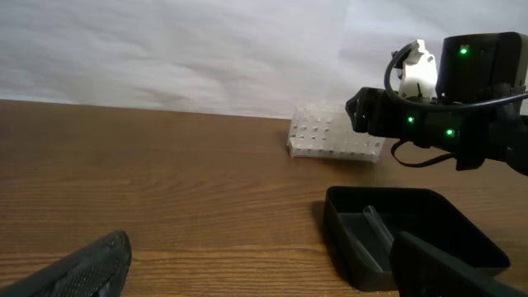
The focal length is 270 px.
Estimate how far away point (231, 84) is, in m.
0.606
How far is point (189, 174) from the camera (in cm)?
42.4
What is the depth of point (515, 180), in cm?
55.5
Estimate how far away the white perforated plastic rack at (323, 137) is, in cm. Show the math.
Actual size ~ 9.8 cm
Opposite edges: (334, 158), (338, 106)
Apparent size = sqrt((338 - 334)**2 + (158 - 106)**2) = 52 px
Depth = focal length * actual size / apparent size = 270 * 9.8 / 52 = 50.9 cm
